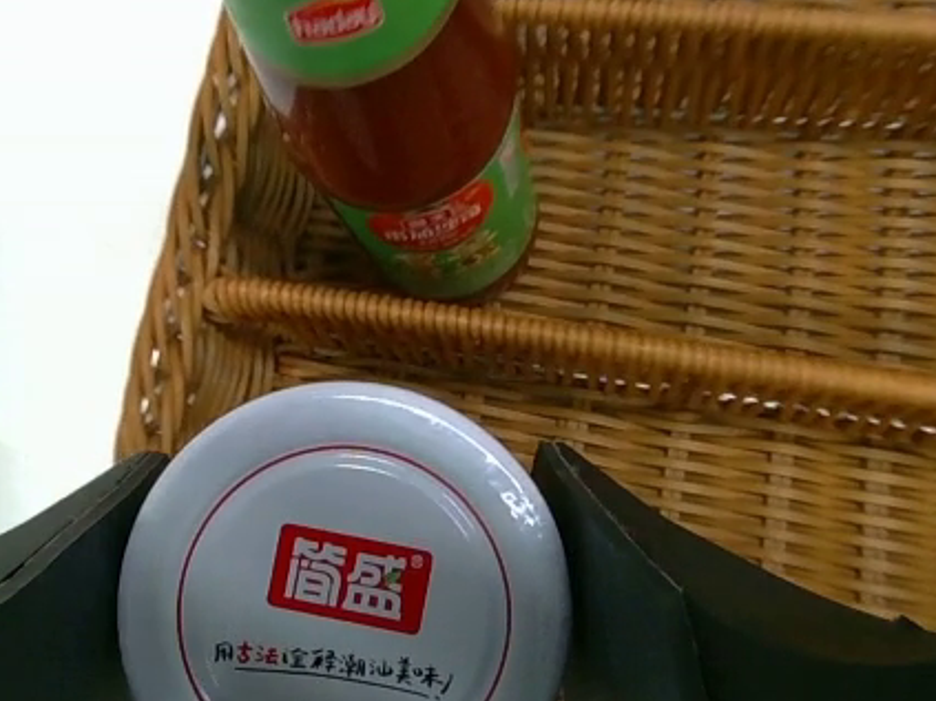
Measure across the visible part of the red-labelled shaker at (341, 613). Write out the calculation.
Physical size ≈ 5.5 cm
Endpoints: (120, 613), (569, 613)
Size in the image = 569 − 120 = 449 px
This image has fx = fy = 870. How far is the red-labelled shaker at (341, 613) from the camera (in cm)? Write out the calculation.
Distance from the camera = focal length × physical size ÷ size in the image = 870 × 5.5 ÷ 449 = 10.7 cm
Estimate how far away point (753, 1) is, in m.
0.263
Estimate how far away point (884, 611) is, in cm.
22.0
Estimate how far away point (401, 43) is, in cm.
14.0
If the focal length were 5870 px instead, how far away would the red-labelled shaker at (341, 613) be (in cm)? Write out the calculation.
Distance from the camera = focal length × physical size ÷ size in the image = 5870 × 5.5 ÷ 449 = 71.9 cm
